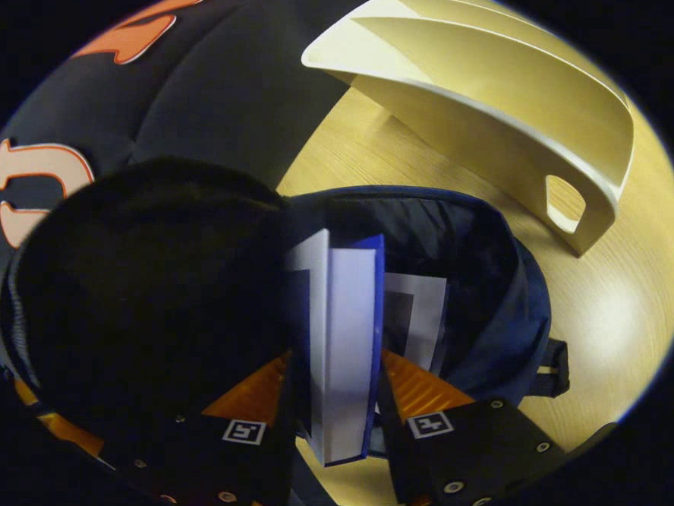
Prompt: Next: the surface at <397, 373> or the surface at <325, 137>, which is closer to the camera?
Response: the surface at <397, 373>

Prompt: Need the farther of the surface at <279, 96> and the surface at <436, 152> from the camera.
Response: the surface at <279, 96>

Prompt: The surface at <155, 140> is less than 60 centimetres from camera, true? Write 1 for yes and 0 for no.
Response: 1

